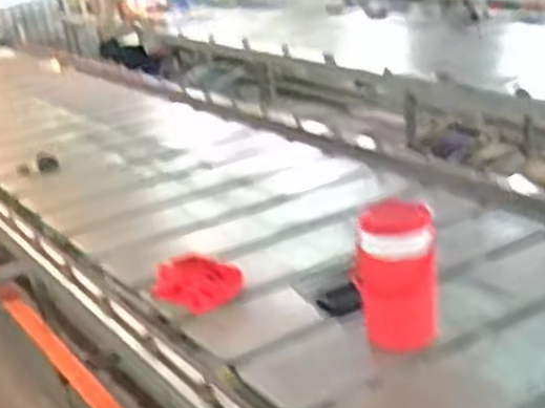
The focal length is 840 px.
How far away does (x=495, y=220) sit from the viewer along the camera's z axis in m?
2.052

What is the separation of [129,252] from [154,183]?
0.394 m

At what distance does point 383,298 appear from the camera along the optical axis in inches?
56.73

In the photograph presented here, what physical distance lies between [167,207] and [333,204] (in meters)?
0.457

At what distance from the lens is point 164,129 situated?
9.386 ft

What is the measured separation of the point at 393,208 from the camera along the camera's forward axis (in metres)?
1.424

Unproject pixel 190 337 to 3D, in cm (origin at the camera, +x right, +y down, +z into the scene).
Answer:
(-17.0, 27.8, 172.7)

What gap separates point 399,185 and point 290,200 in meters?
0.288

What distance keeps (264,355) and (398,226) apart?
0.413m

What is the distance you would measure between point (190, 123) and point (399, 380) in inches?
63.93

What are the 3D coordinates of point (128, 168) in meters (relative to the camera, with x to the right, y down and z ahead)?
(-0.424, -0.102, 2.512)

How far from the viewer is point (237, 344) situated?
168.7 cm

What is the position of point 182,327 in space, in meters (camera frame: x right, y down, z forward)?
(-0.190, 0.262, 1.755)

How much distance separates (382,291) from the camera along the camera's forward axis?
1.438 metres

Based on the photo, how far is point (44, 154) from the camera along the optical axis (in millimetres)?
2525

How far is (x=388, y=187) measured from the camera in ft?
7.188

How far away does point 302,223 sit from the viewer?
81.43 inches
